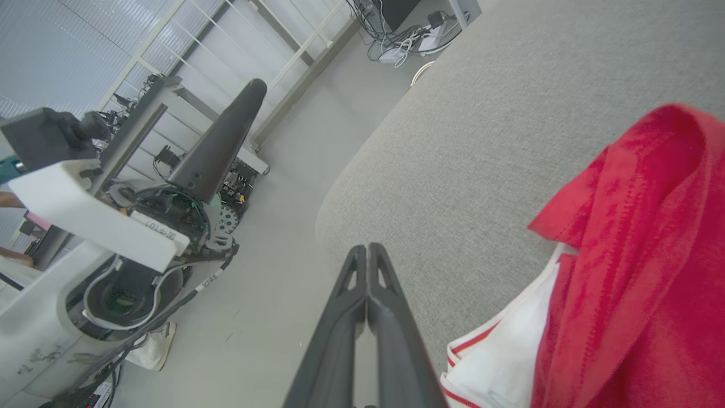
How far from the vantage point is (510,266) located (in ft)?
0.62

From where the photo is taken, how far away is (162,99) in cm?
177.0

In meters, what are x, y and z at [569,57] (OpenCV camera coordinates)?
(0.191, -0.155, 0.247)

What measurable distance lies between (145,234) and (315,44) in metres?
2.79

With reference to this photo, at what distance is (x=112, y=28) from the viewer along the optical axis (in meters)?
1.80

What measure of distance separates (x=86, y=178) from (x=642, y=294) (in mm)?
276

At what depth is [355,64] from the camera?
2.08 metres

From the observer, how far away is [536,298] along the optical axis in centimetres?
16.7

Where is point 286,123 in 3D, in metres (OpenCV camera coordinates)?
(-0.658, -0.907, 2.463)

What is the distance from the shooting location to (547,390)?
13.0 cm

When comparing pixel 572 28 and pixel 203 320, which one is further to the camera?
pixel 203 320

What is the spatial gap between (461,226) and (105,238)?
0.23 metres

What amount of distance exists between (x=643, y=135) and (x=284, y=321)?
1.19m

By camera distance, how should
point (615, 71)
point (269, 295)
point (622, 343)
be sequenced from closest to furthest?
point (622, 343), point (615, 71), point (269, 295)

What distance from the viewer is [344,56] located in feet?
7.67

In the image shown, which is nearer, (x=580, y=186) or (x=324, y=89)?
(x=580, y=186)

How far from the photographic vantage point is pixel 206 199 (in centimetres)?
16.7

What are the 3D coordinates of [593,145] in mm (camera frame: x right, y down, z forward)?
(159, -55, 186)

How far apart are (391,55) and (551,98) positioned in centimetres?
155.0

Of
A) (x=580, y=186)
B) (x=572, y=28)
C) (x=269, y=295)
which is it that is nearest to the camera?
(x=580, y=186)

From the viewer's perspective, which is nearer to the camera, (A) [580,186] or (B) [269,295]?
(A) [580,186]

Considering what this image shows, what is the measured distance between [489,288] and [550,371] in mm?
67

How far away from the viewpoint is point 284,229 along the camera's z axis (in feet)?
5.03
